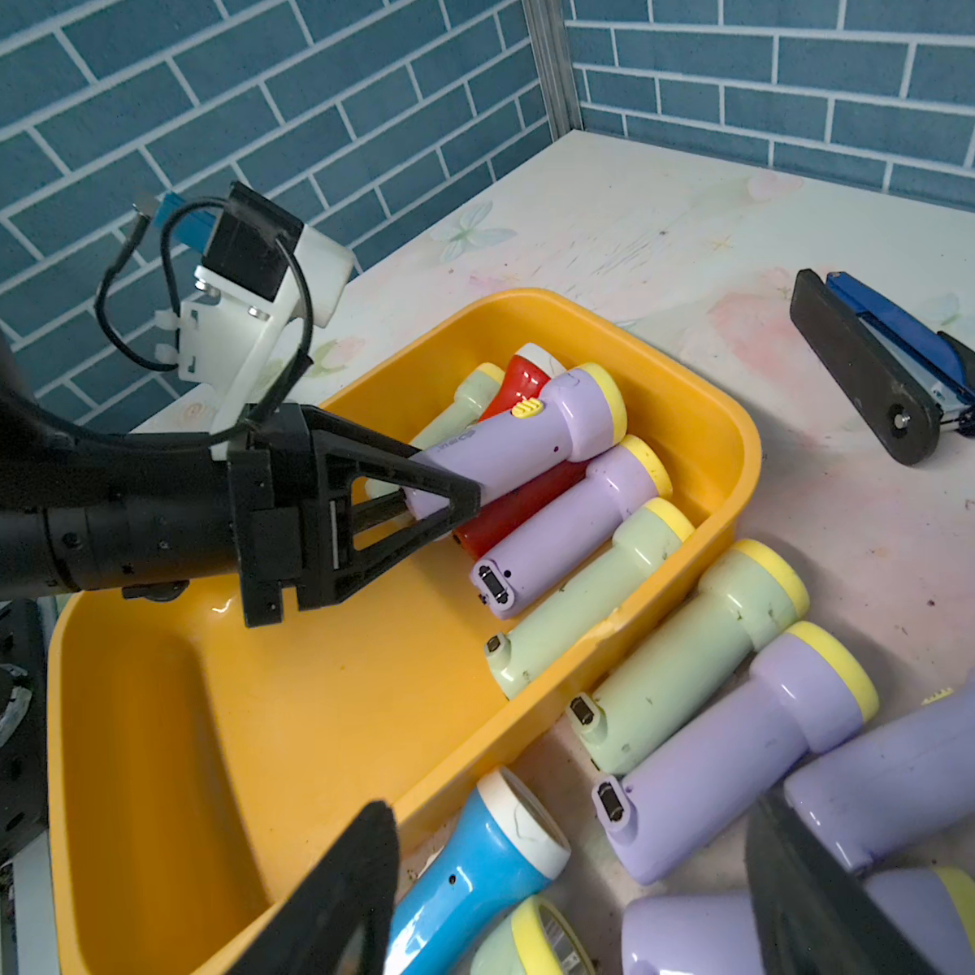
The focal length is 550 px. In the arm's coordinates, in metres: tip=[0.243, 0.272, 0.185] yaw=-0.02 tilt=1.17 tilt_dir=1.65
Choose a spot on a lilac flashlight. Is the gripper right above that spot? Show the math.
Lilac flashlight: at (529, 431)
Spot straight below the gripper: (648, 915)
Error right in the image ≈ -0.039 m
Error up in the image ≈ 0.199 m
Image right, in the arm's axes = (cos(yaw), sin(yaw)) = (cos(-0.02), sin(-0.02)) = (1.000, -0.020)
Image up, in the arm's axes = (-sin(yaw), cos(yaw)) = (0.020, 1.000)
Move = error right × image right + error up × image up = -0.039 × (1.000, -0.020) + 0.199 × (0.020, 1.000) = (-0.035, 0.200) m
Target = tip + move = (0.243, 0.272) + (-0.035, 0.200) = (0.208, 0.472) m
Distance to move = √((-0.035)² + 0.200²) = 0.203 m
Lined up (within 0.02 m)? 0.203 ≥ 0.02, so no
